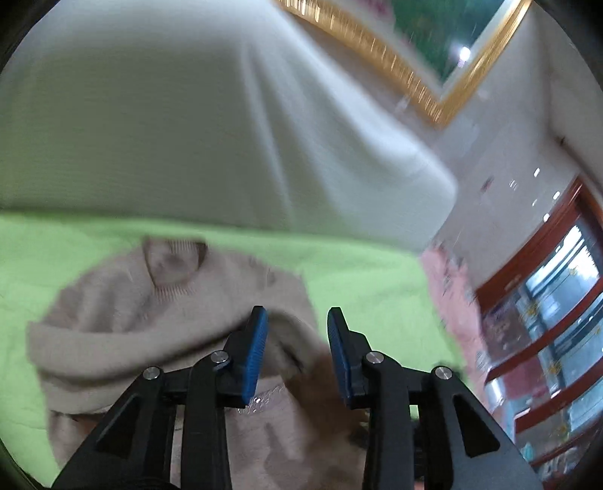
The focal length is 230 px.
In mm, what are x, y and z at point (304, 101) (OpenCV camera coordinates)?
(10, -224, 290)

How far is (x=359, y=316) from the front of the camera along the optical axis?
0.495m

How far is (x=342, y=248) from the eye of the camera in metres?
0.601

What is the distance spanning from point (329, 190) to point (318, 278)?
0.621 ft

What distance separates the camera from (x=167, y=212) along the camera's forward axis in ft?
1.121

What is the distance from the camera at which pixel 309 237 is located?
0.551 metres

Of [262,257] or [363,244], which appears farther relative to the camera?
[363,244]

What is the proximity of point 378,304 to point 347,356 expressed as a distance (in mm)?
516

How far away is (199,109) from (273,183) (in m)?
0.184

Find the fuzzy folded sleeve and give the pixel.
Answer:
(150, 331)

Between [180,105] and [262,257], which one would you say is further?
[262,257]

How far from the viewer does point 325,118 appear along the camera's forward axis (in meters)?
0.326

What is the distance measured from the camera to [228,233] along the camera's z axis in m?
0.438

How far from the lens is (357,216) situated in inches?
21.67

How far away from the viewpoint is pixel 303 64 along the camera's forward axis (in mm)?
252

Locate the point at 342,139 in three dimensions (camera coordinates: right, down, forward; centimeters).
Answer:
(7.8, -20.0, 36.8)

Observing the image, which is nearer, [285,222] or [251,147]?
[251,147]

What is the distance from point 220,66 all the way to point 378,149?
1.143 feet
